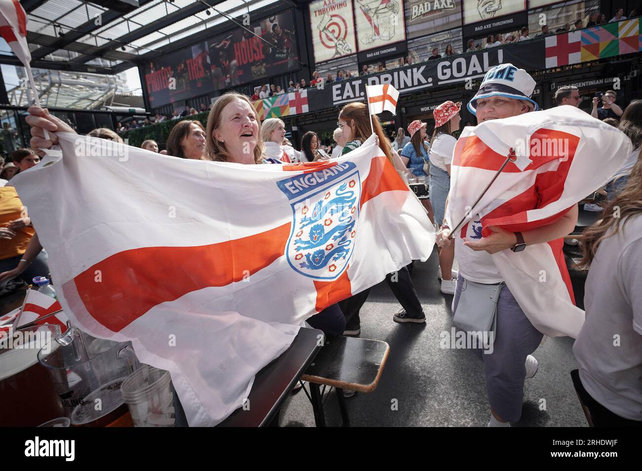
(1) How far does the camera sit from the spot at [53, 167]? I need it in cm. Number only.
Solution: 98.3
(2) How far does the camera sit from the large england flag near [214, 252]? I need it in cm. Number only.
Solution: 123.5
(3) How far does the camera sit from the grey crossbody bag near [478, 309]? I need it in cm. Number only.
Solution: 141.6
